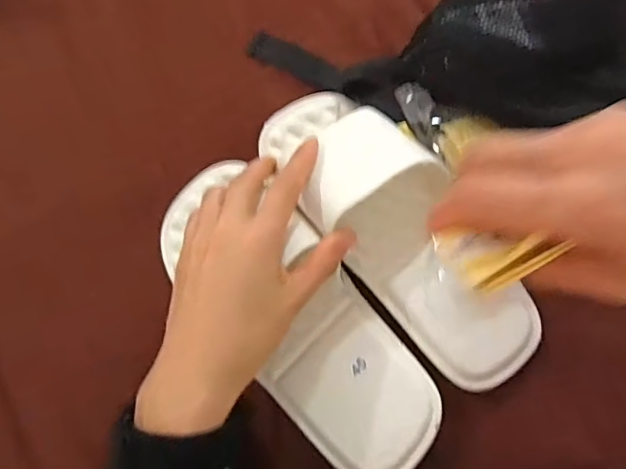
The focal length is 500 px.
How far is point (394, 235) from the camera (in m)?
0.315
